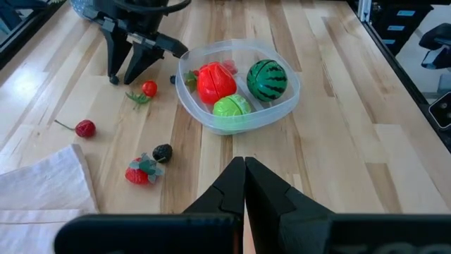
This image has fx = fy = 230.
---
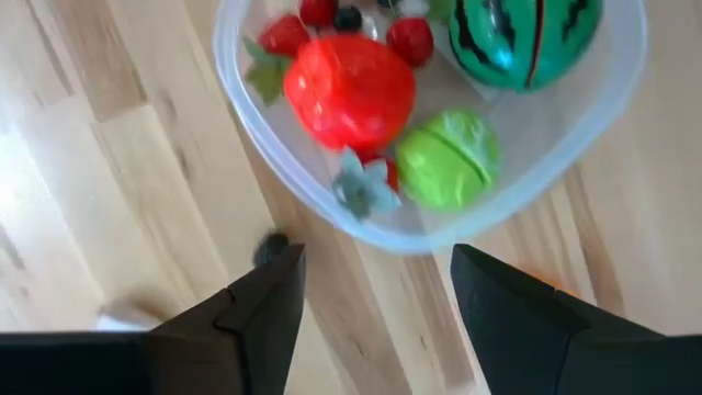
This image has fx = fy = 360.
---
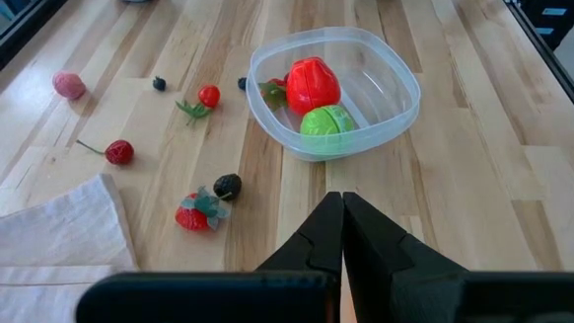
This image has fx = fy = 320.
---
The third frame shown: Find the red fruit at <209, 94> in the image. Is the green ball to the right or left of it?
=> right
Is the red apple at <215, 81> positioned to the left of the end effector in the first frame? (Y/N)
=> Y.
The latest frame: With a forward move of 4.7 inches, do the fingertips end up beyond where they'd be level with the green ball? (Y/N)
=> N.
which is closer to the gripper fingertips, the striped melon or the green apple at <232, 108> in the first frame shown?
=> green apple
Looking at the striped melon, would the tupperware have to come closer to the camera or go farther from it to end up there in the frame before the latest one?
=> closer
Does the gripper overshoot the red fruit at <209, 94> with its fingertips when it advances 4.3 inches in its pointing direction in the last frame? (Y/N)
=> N.
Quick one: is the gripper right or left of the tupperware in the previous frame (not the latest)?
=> left
